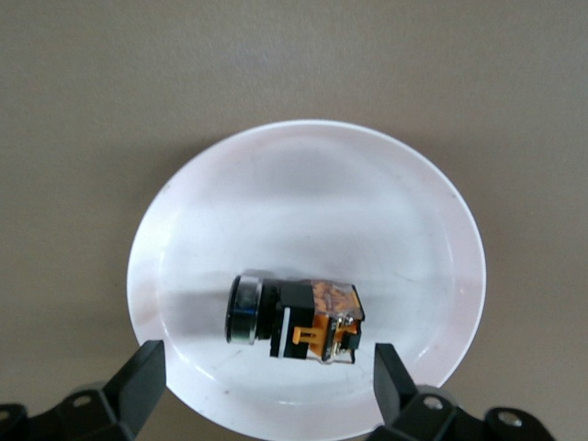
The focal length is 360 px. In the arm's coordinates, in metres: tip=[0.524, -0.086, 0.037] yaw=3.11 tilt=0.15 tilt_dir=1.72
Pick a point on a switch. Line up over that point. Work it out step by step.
Switch: pixel (296, 318)
Going straight down, the gripper lands at: (273, 343)
Gap right in the image ≈ 0.012 m
Gap up in the image ≈ 0.013 m
Image right, in the arm's axes = (cos(yaw), sin(yaw)) = (cos(3.11), sin(3.11)) = (-1.000, 0.032)
Image up, in the arm's axes = (-sin(yaw), cos(yaw)) = (-0.032, -1.000)
Move = gap right × image right + gap up × image up = 0.012 × (-1.000, 0.032) + 0.013 × (-0.032, -1.000) = (-0.012, -0.013) m
New position = tip + move = (0.524, -0.086) + (-0.012, -0.013) = (0.512, -0.099) m
Distance to move = √((-0.012)² + (-0.013)²) = 0.018 m
Lined up already (within 0.02 m)? 0.018 < 0.02, so yes
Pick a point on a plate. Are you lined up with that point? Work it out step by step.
Plate: pixel (368, 212)
Going straight down, the gripper lands at: (273, 343)
Gap right in the image ≈ 0.051 m
Gap up in the image ≈ 0.056 m
Image right, in the arm's axes = (cos(yaw), sin(yaw)) = (cos(3.11), sin(3.11)) = (-1.000, 0.032)
Image up, in the arm's axes = (-sin(yaw), cos(yaw)) = (-0.032, -1.000)
Move = gap right × image right + gap up × image up = 0.051 × (-1.000, 0.032) + 0.056 × (-0.032, -1.000) = (-0.053, -0.054) m
New position = tip + move = (0.524, -0.086) + (-0.053, -0.054) = (0.471, -0.140) m
Distance to move = √((-0.053)² + (-0.054)²) = 0.076 m
Lined up (within 0.02 m)? 0.076 ≥ 0.02, so no
